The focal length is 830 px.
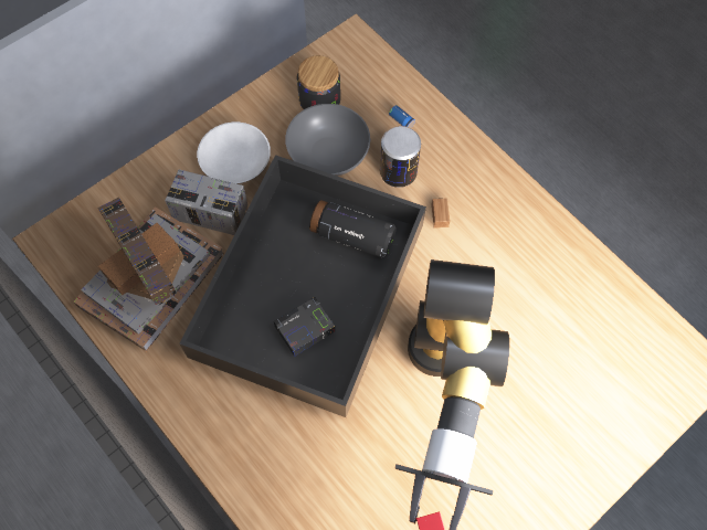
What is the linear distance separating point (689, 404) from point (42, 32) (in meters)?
1.34

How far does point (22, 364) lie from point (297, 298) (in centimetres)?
129.3

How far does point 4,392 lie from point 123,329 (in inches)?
45.32

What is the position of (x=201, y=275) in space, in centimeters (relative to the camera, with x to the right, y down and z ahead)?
(-27.6, 1.9, 151.6)

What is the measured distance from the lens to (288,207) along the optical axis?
1590mm

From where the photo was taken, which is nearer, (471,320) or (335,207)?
(471,320)

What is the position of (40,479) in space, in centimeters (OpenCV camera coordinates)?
(-86.1, 59.1, 231.1)

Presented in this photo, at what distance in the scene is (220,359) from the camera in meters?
1.39

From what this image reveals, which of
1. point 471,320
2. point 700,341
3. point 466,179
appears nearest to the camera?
point 471,320

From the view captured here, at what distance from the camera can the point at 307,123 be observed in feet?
5.40

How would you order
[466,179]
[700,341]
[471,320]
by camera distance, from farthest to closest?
1. [466,179]
2. [700,341]
3. [471,320]

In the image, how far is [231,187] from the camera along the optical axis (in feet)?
5.00

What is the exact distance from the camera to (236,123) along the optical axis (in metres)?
1.64

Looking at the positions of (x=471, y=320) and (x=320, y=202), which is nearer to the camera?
(x=471, y=320)

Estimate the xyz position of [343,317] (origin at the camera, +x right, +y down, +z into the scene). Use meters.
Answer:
(-0.019, 0.095, 1.496)

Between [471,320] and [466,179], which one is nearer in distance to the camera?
[471,320]

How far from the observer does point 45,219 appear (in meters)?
1.58

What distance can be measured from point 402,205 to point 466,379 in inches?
19.00

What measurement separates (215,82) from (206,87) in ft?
0.09

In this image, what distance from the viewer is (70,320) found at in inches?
98.65

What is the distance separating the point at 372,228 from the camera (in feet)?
4.91

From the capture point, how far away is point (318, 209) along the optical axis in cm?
151.5

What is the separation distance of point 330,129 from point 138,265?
497 millimetres
